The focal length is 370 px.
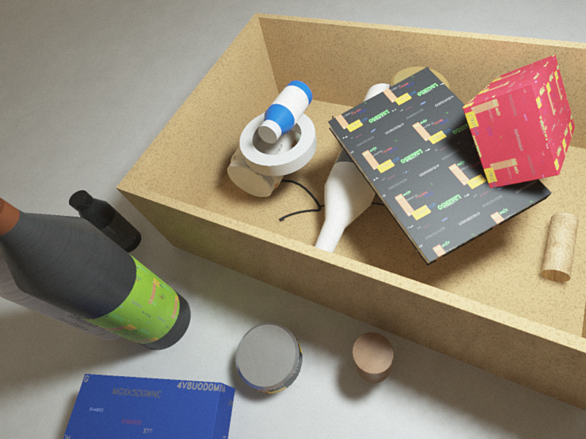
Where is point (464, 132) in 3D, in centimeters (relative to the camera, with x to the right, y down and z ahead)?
(21.5, -10.9, 46.9)

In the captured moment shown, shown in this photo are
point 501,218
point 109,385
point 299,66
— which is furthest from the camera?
point 299,66

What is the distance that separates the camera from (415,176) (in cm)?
45.9

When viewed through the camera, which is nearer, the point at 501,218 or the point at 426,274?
the point at 501,218

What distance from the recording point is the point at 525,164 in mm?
401

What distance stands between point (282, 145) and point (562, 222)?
41.3 centimetres

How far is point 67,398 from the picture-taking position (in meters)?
0.536

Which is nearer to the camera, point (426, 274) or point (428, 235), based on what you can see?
point (428, 235)

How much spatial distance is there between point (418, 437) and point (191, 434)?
0.263 m

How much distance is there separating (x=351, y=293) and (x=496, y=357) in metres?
0.166

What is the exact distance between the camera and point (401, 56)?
0.596 metres

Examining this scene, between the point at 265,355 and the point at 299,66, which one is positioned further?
the point at 299,66

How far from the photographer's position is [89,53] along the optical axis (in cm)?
102.8

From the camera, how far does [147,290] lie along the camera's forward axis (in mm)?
458

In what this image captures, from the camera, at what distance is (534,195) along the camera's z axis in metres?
0.422

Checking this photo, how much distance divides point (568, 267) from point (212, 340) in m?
0.482

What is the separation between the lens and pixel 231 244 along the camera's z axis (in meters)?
0.481

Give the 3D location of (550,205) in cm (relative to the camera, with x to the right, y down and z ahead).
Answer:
(37.8, -2.0, 55.0)

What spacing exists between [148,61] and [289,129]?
0.618 m

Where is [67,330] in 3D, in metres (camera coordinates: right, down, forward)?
(-0.358, 0.176, 0.594)

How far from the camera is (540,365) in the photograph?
36.6 centimetres

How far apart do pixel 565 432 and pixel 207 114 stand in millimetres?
627

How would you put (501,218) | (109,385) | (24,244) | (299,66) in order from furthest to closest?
(299,66) > (109,385) > (501,218) > (24,244)
